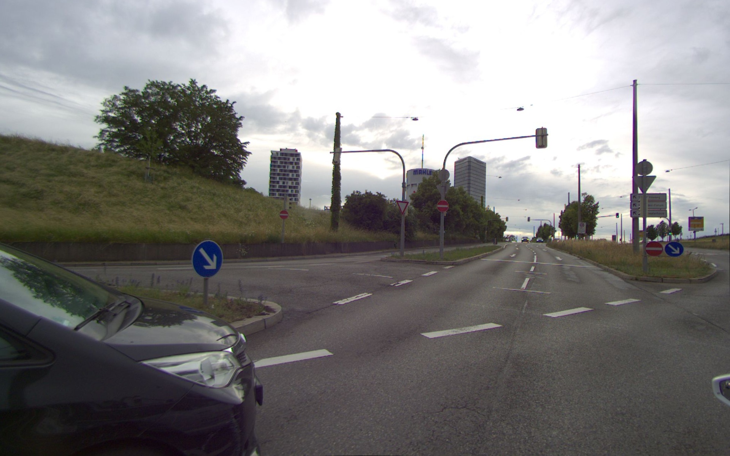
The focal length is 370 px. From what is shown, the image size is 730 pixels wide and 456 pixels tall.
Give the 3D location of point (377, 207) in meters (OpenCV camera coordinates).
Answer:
(1.01, -2.30, 37.99)

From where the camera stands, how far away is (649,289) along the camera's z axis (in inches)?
432

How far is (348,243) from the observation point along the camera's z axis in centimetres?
3043

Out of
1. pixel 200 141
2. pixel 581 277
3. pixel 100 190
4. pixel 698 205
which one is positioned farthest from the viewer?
pixel 698 205

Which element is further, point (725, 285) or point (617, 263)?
point (617, 263)

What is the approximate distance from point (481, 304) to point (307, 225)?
2435cm

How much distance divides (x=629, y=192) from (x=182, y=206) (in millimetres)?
30688

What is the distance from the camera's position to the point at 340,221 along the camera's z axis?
37994 mm

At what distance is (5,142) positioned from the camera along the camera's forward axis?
27.5 metres

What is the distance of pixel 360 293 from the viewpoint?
29.1 ft

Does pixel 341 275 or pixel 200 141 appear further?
pixel 200 141

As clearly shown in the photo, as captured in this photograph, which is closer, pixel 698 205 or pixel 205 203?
pixel 205 203

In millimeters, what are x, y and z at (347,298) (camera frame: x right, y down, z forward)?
(-450, 1445, 8367)

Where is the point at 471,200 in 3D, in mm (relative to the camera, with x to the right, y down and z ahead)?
(21061, -5842, 76167)

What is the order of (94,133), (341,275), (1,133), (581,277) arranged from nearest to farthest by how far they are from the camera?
(341,275)
(581,277)
(1,133)
(94,133)

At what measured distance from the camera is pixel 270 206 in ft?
112

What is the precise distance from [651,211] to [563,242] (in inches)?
942

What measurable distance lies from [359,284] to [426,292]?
1989 mm

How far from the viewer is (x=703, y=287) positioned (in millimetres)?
11326

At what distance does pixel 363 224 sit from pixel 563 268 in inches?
897

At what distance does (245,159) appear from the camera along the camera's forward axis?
40631 mm

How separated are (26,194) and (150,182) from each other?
742cm

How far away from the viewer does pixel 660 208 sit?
2455cm
